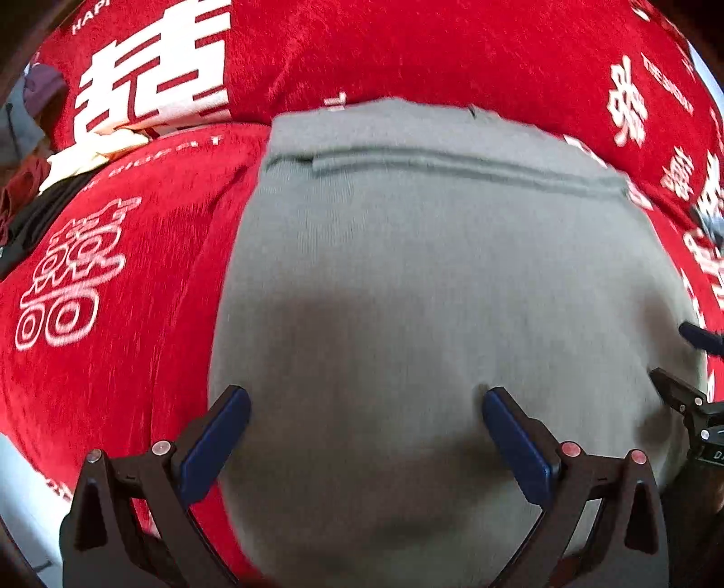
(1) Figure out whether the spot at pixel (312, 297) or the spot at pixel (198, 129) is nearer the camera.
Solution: the spot at pixel (312, 297)
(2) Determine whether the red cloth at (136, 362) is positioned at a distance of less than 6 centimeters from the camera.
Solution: nope
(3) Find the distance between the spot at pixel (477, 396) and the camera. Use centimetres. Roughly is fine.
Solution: 11 centimeters
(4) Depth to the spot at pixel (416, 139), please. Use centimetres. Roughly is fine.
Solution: 20 centimeters
